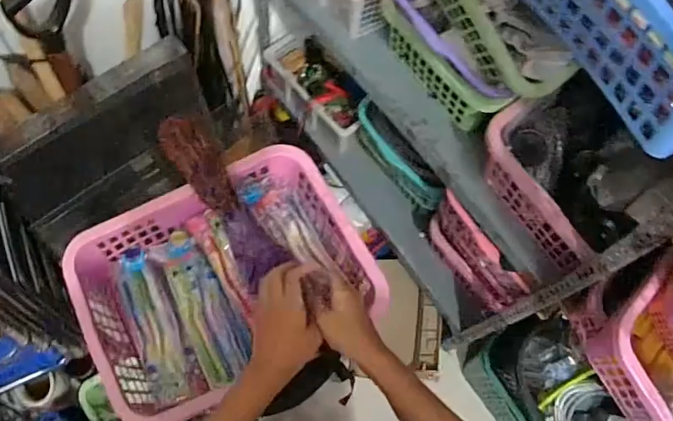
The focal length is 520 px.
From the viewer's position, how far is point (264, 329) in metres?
0.570

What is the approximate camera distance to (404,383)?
1.717 ft

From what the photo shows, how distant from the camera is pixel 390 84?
3.317ft

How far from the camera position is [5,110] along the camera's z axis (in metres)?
0.842

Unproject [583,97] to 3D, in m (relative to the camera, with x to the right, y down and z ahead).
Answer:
(0.436, -0.181, 0.821)

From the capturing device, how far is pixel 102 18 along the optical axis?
1020 millimetres

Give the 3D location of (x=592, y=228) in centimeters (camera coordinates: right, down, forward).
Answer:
(40.0, 3.9, 74.0)

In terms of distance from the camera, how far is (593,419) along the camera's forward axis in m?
1.021

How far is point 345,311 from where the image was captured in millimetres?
588

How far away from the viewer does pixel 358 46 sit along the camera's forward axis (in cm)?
103.1

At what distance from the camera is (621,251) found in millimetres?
625
